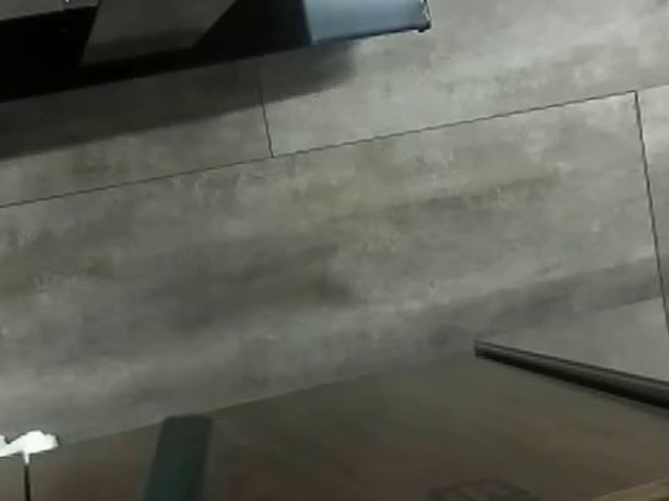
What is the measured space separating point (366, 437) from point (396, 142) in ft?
1.313

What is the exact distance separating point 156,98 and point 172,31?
25.4cm

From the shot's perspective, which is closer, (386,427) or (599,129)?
(386,427)

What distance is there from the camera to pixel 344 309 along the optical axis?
1086 mm

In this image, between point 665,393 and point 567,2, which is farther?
point 567,2

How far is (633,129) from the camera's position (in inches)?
46.06

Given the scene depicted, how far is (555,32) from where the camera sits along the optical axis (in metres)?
1.146

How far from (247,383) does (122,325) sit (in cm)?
13.5

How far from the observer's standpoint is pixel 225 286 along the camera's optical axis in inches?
41.51

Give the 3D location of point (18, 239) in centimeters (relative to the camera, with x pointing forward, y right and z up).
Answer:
(100.5, -29.7, 1.0)

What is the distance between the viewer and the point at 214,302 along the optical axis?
105.2 centimetres

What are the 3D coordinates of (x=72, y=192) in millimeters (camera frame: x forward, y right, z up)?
(1018, -248, 54)

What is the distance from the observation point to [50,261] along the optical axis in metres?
1.013

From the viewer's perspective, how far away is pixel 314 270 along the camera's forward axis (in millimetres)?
1078

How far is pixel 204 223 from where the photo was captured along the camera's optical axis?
1050 mm

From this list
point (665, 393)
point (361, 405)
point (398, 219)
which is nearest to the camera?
point (665, 393)

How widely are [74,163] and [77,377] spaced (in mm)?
204

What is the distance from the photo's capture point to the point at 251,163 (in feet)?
3.484

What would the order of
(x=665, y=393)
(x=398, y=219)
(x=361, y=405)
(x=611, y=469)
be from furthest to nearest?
(x=398, y=219), (x=361, y=405), (x=665, y=393), (x=611, y=469)

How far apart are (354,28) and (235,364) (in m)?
0.340

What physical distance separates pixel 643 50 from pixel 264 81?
0.414 metres

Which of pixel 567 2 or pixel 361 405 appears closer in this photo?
pixel 361 405

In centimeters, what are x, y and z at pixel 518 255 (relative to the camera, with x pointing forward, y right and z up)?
(113.5, 19.2, -0.6)
